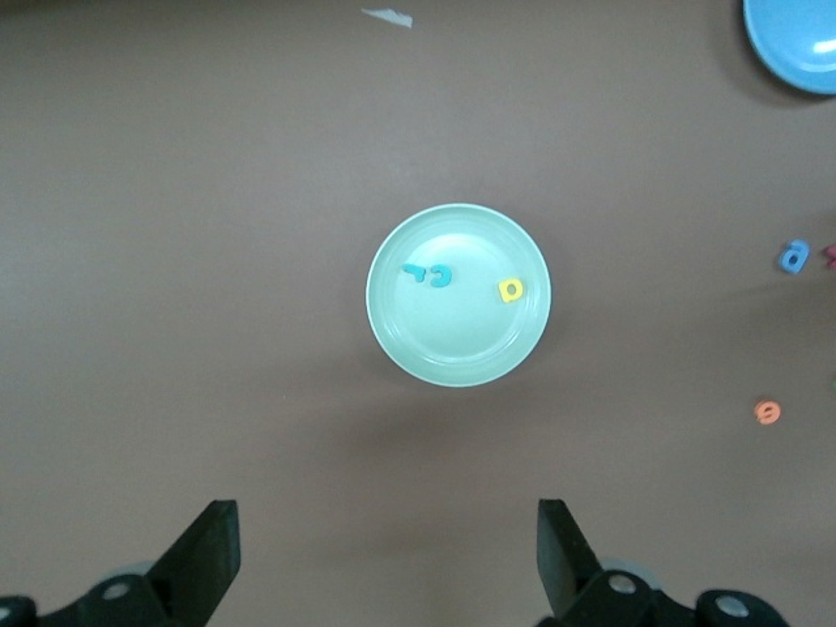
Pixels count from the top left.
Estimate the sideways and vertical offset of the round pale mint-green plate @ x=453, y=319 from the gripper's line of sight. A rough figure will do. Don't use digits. two inches to the right / one inch up
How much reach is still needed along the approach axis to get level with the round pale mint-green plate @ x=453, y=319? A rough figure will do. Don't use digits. sixteen inches
